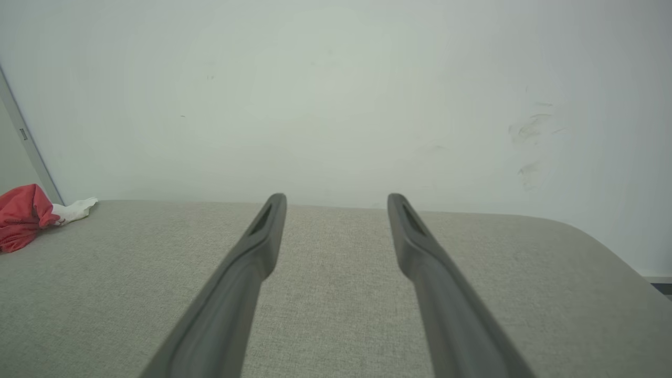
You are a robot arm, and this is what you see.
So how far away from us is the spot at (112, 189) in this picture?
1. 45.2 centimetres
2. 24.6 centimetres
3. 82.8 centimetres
3
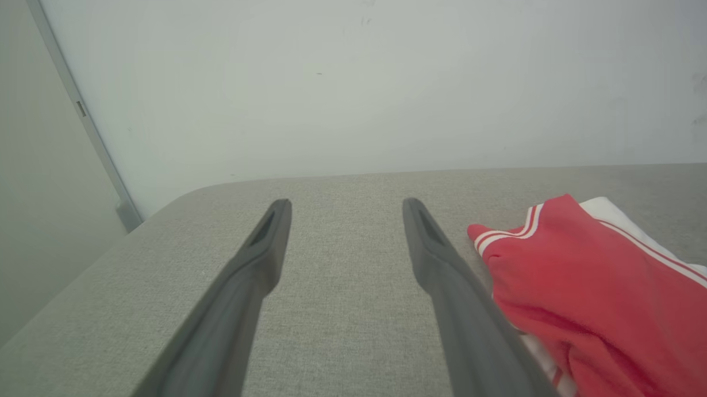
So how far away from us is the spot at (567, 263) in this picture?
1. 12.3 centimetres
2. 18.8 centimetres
2
